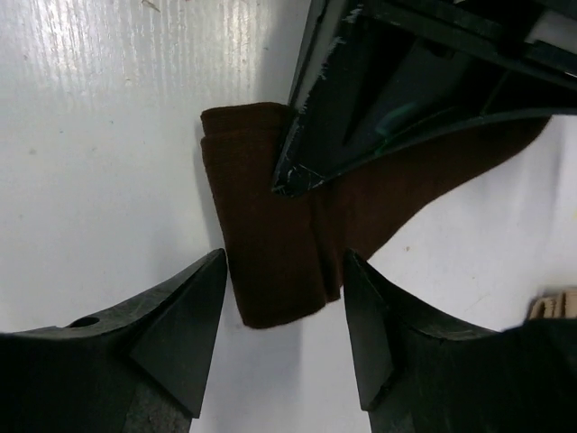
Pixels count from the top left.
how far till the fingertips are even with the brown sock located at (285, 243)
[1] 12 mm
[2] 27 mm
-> 1
